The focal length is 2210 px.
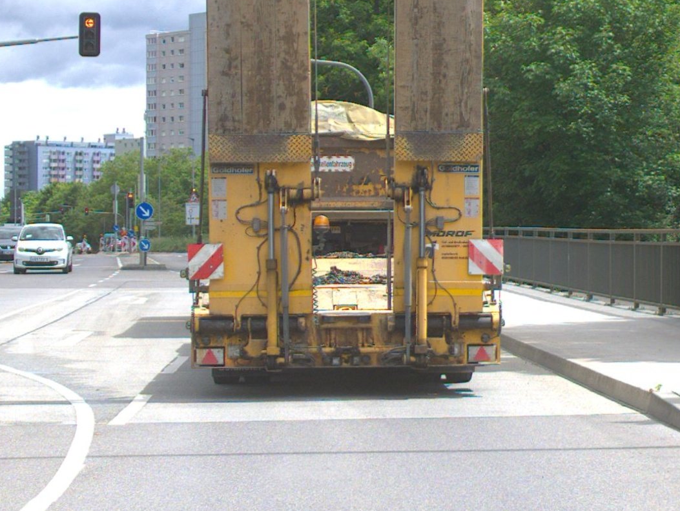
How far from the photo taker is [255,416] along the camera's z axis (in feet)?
55.2

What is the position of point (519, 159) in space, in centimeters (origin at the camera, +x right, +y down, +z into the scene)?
(461, -244, 5671)

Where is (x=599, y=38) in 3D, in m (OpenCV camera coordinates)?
(6.25, -5.18, 53.09)

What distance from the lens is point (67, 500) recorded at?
11805mm

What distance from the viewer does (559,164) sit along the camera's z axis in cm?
5431

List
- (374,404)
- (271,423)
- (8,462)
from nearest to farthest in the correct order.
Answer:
(8,462), (271,423), (374,404)

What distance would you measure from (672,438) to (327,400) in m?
4.11

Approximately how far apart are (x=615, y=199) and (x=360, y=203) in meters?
26.0

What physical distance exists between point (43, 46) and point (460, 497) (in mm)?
42494

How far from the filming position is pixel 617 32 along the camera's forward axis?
53.1 meters

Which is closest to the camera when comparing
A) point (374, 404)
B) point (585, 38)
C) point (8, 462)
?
point (8, 462)

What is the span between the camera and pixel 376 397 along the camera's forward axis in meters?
18.8

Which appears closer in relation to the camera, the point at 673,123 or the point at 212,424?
the point at 212,424

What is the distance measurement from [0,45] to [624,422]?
38.6m

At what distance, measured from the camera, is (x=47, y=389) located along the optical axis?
20.0 meters

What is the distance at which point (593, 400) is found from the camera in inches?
720

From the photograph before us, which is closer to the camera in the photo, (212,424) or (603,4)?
(212,424)

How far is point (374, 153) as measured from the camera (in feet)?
94.6

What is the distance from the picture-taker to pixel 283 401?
1826 cm

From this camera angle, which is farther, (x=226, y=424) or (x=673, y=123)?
(x=673, y=123)

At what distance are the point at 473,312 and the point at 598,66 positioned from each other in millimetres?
34502

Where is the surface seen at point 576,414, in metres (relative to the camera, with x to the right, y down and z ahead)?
(1.81, 1.21, 16.93)

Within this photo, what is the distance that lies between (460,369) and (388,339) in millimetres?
636
